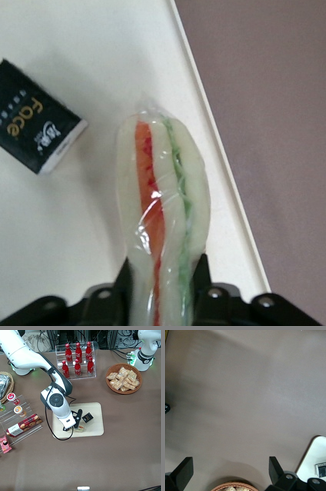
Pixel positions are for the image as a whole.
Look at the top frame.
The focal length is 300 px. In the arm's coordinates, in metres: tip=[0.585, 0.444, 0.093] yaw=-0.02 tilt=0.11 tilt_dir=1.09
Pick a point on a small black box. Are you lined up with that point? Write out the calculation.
Small black box: at (21, 128)
Going straight down, the gripper lands at: (169, 267)
Offset right in the image ≈ -0.107 m
Offset up in the image ≈ 0.081 m
Image right, in the arm's axes = (cos(yaw), sin(yaw)) = (cos(-0.02), sin(-0.02)) = (1.000, -0.020)
Image up, in the arm's axes = (-sin(yaw), cos(yaw)) = (0.020, 1.000)
Move = offset right * image right + offset up * image up = -0.107 * (1.000, -0.020) + 0.081 * (0.020, 1.000) = (-0.105, 0.083) m
Target = tip + move = (0.585, 0.444) + (-0.105, 0.083) = (0.480, 0.527) m
Length of the move = sqrt((-0.105)^2 + 0.083^2) = 0.134 m
Lined up (within 0.02 m)? 0.134 >= 0.02, so no
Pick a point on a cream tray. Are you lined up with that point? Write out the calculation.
Cream tray: at (1, 227)
Going straight down, the gripper lands at: (169, 267)
Offset right in the image ≈ -0.141 m
Offset up in the image ≈ 0.002 m
Image right, in the arm's axes = (cos(yaw), sin(yaw)) = (cos(-0.02), sin(-0.02)) = (1.000, -0.020)
Image up, in the arm's axes = (-sin(yaw), cos(yaw)) = (0.020, 1.000)
Move = offset right * image right + offset up * image up = -0.141 * (1.000, -0.020) + 0.002 * (0.020, 1.000) = (-0.141, 0.005) m
Target = tip + move = (0.585, 0.444) + (-0.141, 0.005) = (0.444, 0.449) m
Length of the move = sqrt((-0.141)^2 + 0.005^2) = 0.141 m
Lined up (within 0.02 m)? 0.141 >= 0.02, so no
